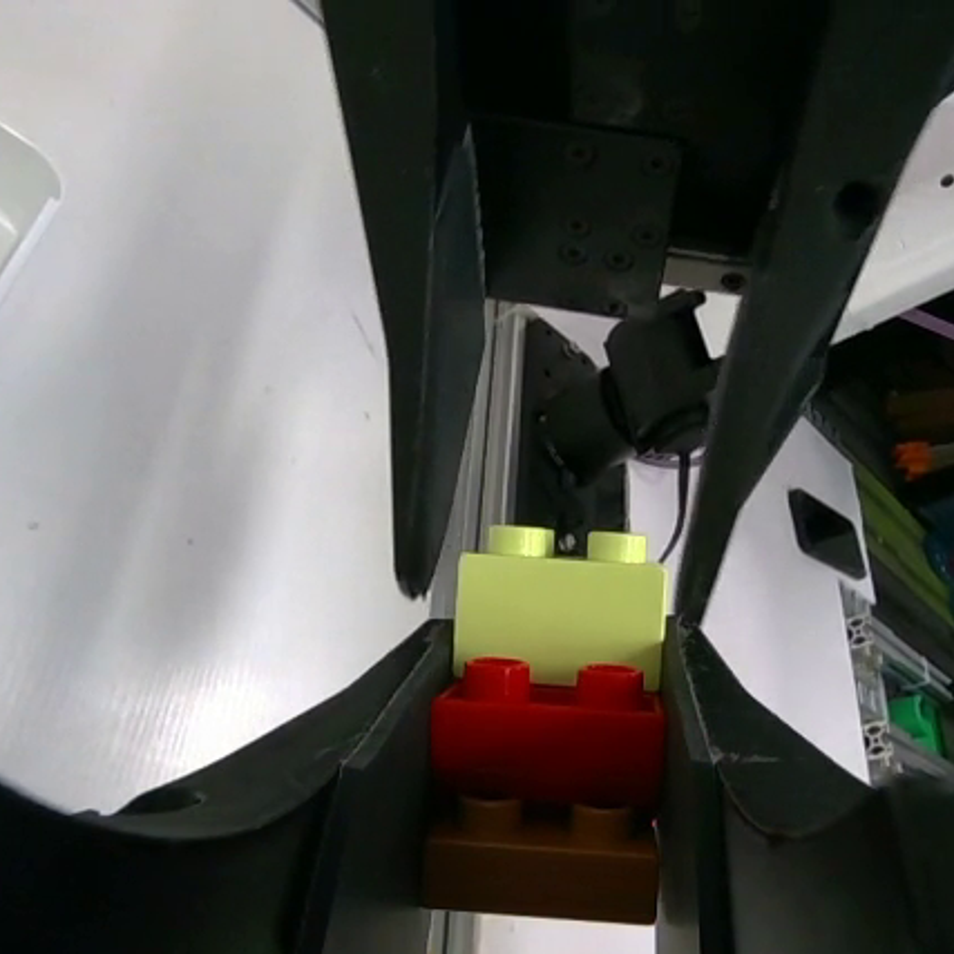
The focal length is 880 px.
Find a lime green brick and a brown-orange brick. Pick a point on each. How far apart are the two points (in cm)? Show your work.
Lime green brick: pixel (557, 615), depth ~ 13.5 cm
Brown-orange brick: pixel (541, 867), depth ~ 11.7 cm
Gap in the image plane ~ 3.2 cm
Depth gap = 13.5 - 11.7 = 1.8 cm
Straight-line distance = sqrt(gap in the image plane**2 + depth gap**2) = sqrt(3.2**2 + 1.8**2) = 3.7 cm
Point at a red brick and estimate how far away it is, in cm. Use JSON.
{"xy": [546, 740], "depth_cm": 11.9}
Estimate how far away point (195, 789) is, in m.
0.078
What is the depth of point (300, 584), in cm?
42.1
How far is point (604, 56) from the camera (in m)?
0.148
